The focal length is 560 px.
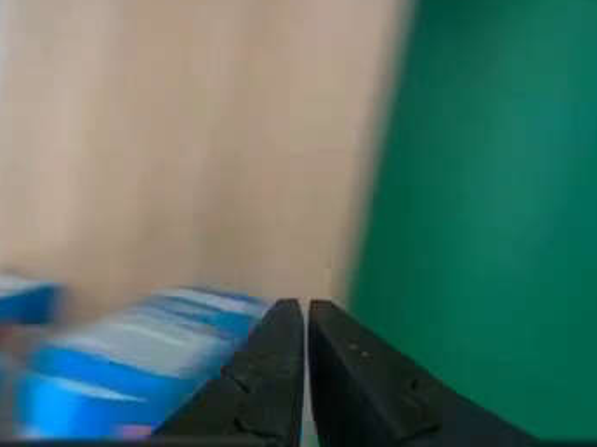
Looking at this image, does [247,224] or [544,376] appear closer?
[247,224]

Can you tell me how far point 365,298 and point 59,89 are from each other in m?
0.18

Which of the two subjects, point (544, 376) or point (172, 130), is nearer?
point (172, 130)

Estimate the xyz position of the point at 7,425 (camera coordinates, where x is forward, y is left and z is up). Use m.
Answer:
(0.236, 0.128, -0.089)

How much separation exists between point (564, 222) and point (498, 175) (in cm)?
3.8

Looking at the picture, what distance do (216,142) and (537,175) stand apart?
156 mm

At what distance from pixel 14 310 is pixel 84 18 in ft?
0.46

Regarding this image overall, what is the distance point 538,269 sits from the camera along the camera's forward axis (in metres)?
0.28

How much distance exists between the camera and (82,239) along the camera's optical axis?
26.6 cm

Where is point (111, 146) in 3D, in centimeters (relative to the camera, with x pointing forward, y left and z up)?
(26.2, 8.9, 3.7)

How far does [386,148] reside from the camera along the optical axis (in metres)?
0.29

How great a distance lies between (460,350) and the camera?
11.37 inches

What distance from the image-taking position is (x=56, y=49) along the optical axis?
26.4cm

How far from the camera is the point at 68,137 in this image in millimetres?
265

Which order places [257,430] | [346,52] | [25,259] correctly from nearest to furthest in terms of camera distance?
[257,430] → [346,52] → [25,259]

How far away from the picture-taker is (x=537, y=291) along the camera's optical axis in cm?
28.4

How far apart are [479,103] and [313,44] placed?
0.301 feet

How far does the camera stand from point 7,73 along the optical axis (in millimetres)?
267

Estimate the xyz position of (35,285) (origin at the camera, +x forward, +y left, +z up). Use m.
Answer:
(0.255, 0.124, -0.029)

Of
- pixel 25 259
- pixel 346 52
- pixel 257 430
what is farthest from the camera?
pixel 25 259

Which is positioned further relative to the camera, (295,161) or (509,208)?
(509,208)

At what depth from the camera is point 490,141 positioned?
284 millimetres

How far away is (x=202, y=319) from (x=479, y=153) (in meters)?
0.16
